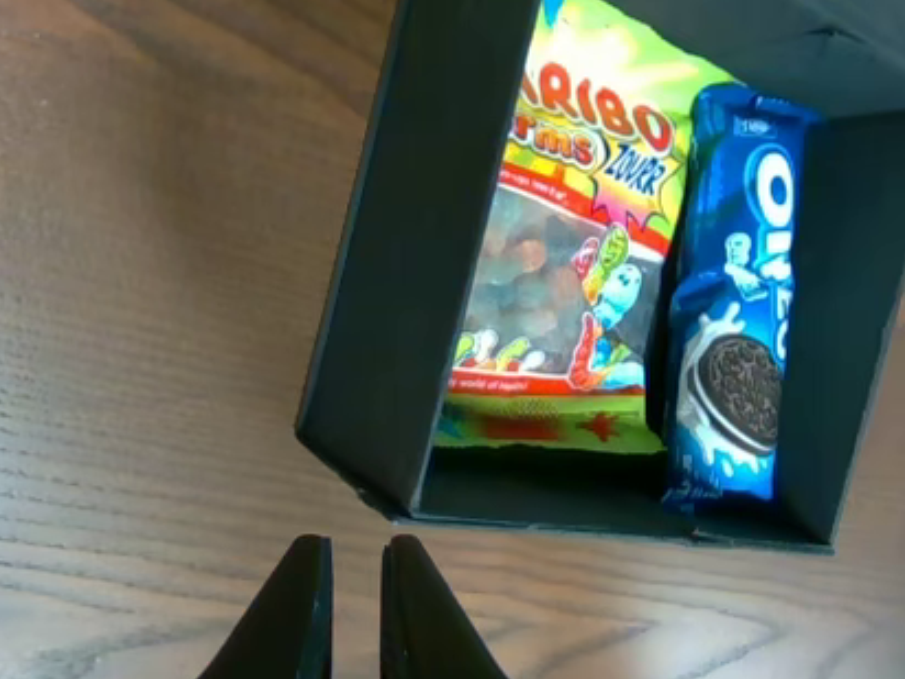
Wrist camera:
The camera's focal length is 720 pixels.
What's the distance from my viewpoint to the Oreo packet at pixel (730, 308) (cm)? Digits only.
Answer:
28.5
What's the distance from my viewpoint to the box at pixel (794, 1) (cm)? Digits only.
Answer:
22.5
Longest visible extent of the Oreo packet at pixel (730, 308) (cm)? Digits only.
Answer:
16.6
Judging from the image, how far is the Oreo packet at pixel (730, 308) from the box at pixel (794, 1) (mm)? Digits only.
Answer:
115
